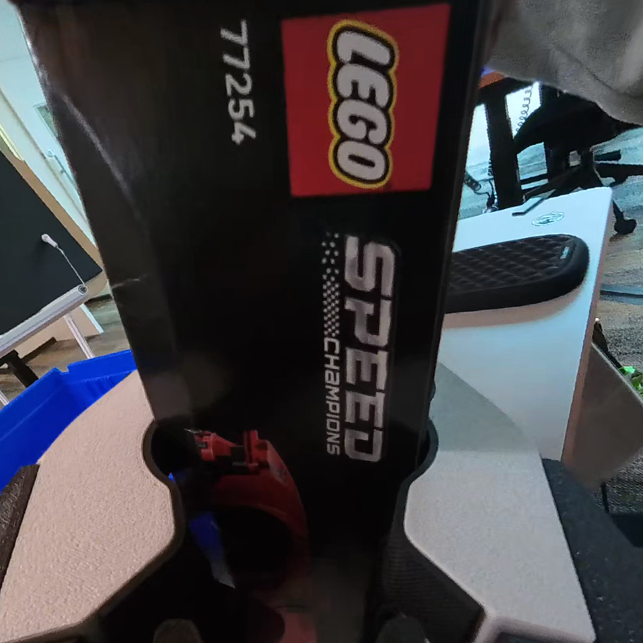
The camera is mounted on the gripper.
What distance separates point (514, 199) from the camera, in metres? 1.878m.
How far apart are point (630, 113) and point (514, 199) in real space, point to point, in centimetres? 174.6cm.
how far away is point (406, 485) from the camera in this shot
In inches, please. 3.1in.
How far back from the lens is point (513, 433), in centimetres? 9.6cm.
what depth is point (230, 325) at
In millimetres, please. 71mm.
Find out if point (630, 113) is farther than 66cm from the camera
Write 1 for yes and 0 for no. 0
